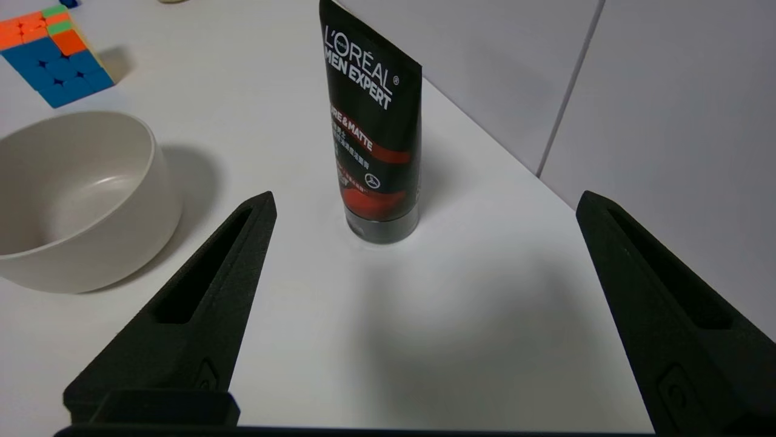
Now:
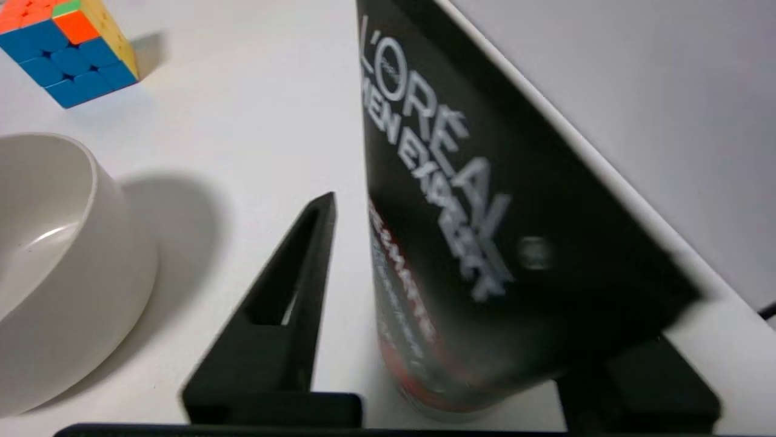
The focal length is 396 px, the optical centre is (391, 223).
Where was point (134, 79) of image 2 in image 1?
[112, 82]
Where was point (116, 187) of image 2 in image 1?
[153, 142]
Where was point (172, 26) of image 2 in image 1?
[131, 40]
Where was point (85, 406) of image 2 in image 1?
[153, 280]
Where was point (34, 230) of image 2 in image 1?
[77, 186]
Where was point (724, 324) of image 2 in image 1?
[521, 182]
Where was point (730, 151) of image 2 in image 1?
[508, 89]
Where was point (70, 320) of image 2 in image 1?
[151, 212]
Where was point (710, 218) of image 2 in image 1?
[509, 128]
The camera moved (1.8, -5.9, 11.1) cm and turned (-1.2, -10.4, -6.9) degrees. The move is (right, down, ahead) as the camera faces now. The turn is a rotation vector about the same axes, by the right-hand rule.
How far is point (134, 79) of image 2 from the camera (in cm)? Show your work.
Same point in image 1: (112, 82)
Lens distortion: small
Without the rotation = (112, 82) rotated by (1.2, 10.4, 6.9) degrees = (223, 61)
Disparity in x = 223 - 134 = 89 px
Pixels from centre = 223 - 391 = -168 px
Depth = (focal length * move right - pixels from centre * move ahead) / disparity = (396 * 1.8 - (-168) * 11.1) / 89 = (712.8 - (-1864.8)) / 89 = 2577.6 / 89 = 29.0 cm
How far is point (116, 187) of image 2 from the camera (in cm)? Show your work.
Same point in image 1: (153, 142)
Lens distortion: small
Without the rotation = (153, 142) rotated by (1.2, 10.4, 6.9) degrees = (252, 119)
Disparity in x = 252 - 116 = 136 px
Pixels from centre = 252 - 391 = -139 px
Depth = (focal length * move right - pixels from centre * move ahead) / disparity = (396 * 1.8 - (-139) * 11.1) / 136 = (712.8 - (-1542.9)) / 136 = 2255.7 / 136 = 16.6 cm
